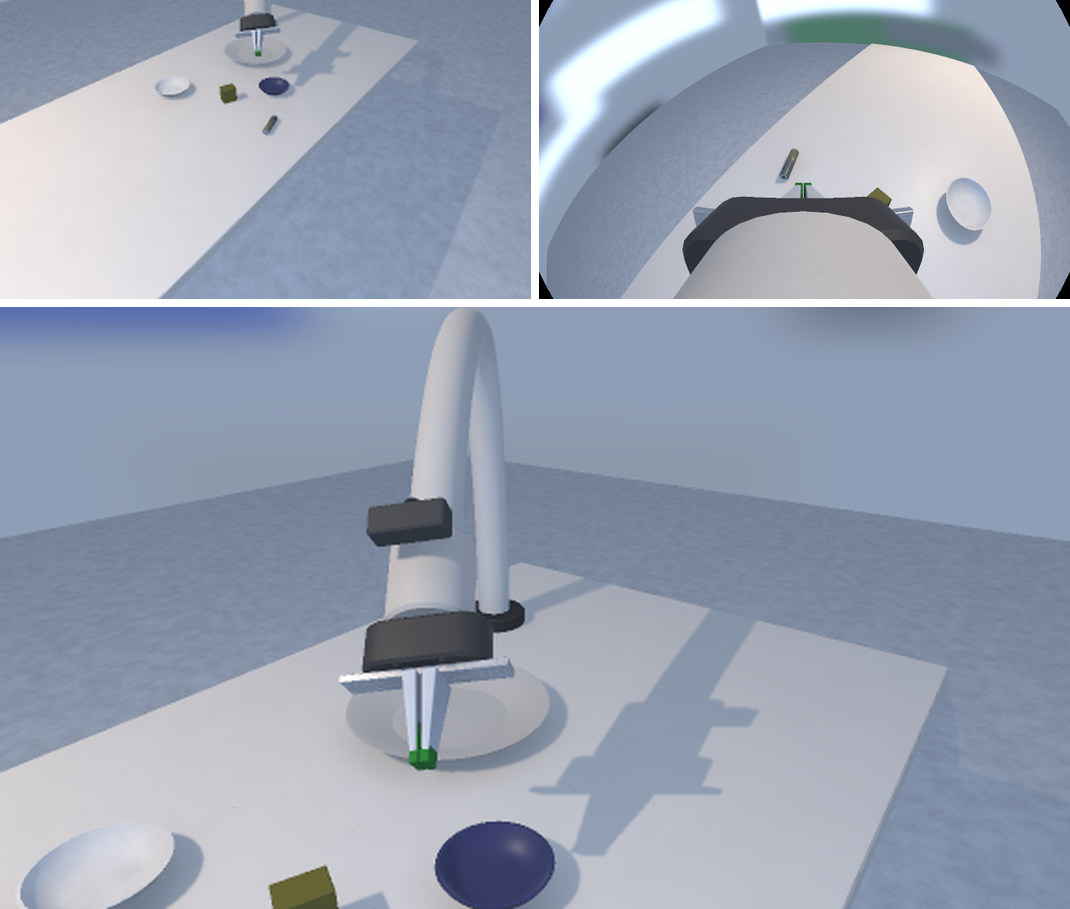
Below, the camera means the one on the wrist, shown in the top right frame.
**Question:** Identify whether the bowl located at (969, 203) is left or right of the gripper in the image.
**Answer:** The bowl located at (969, 203)? right.

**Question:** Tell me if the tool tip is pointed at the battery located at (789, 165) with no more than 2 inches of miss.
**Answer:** yes

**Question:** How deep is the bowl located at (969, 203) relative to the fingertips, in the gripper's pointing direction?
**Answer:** Around 5.2 centimetres forward.

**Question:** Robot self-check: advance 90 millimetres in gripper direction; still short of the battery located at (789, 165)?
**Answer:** yes

